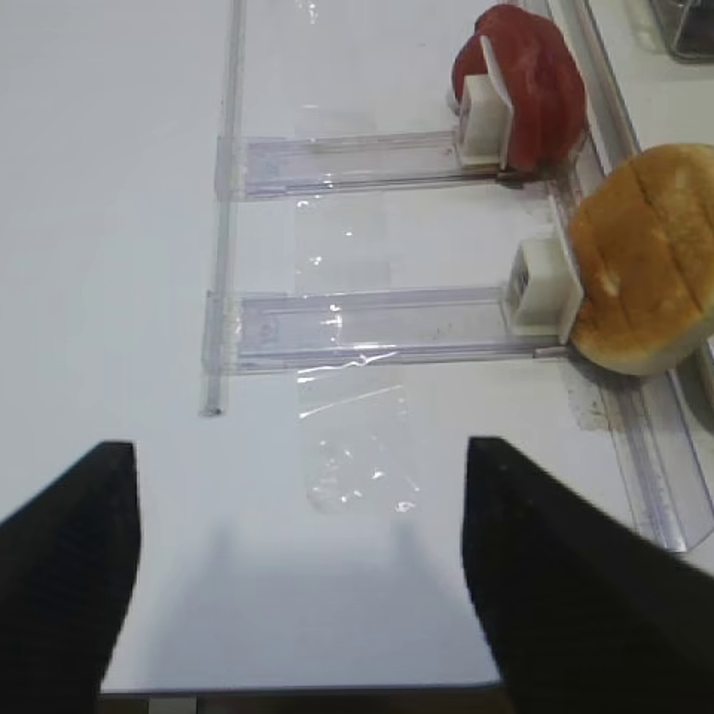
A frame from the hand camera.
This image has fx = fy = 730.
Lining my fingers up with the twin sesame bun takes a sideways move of 13 cm right.
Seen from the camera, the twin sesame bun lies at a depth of 25 cm.
